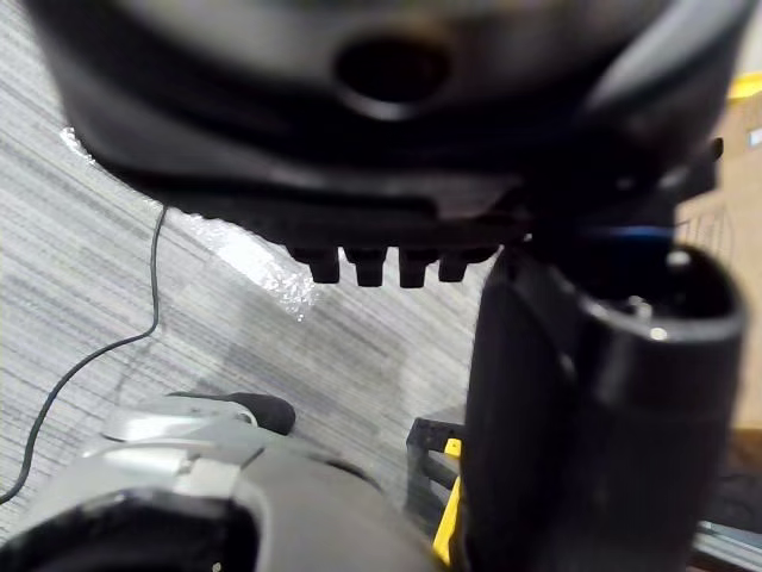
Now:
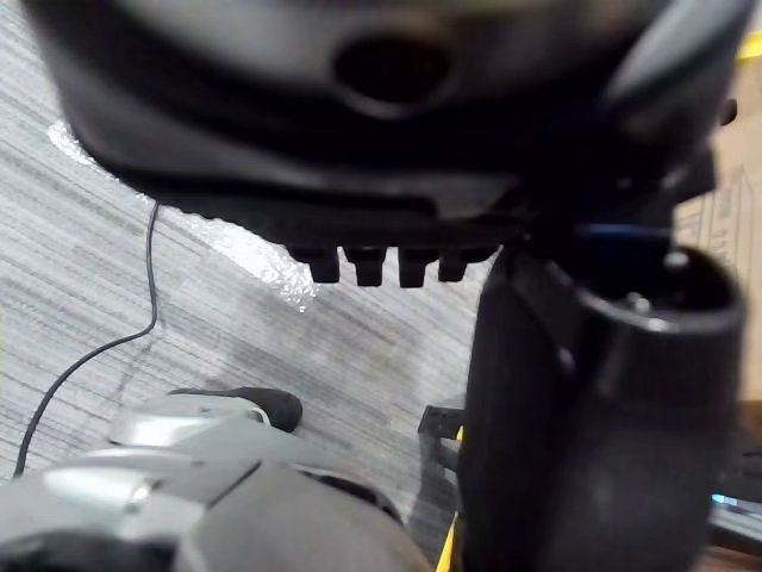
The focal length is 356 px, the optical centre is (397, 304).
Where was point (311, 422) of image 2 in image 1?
[303, 430]
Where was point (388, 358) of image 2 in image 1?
[381, 369]
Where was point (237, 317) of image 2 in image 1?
[236, 324]
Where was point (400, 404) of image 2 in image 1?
[391, 415]
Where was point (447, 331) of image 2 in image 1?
[438, 345]
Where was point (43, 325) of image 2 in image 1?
[46, 324]
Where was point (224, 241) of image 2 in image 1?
[227, 248]
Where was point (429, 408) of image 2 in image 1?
[418, 420]
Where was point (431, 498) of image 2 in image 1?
[417, 509]
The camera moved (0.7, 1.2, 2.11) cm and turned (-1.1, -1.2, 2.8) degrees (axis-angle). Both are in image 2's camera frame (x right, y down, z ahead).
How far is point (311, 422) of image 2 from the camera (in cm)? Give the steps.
Same point in image 1: (303, 430)
Lens distortion: small
With the camera's turn undone = (303, 430) rotated by (1.1, 1.2, -2.8) degrees = (318, 426)
Parallax in x = 318 - 311 = 7 px, too small to triangulate
Estimated depth ≈ 62.1 cm
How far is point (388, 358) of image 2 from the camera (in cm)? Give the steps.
Same point in image 1: (381, 369)
Lens distortion: small
With the camera's turn undone = (381, 369) rotated by (1.1, 1.2, -2.8) degrees = (392, 362)
Parallax in x = 392 - 388 = 4 px, too small to triangulate
Estimated depth ≈ 70.1 cm
